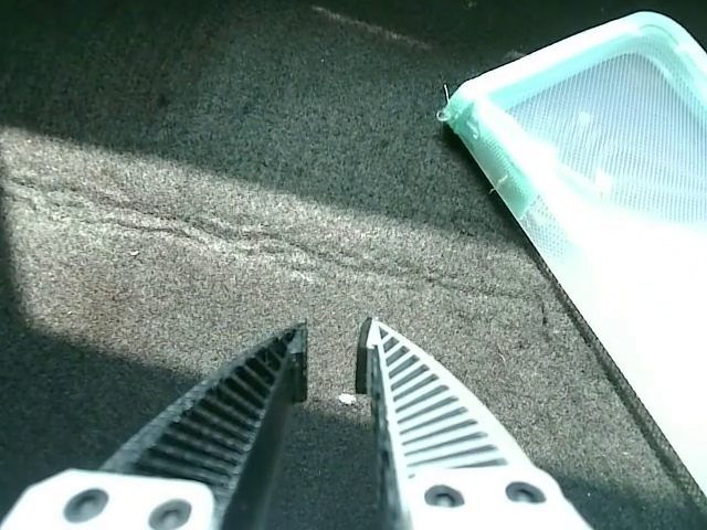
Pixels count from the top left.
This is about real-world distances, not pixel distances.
As the crow flies, point (297, 221) to point (475, 120) is 84 mm.
As the crow flies, point (312, 347) to point (397, 212) is 65 mm.
As the crow flies, point (458, 193) to point (538, 255) is 42 mm.
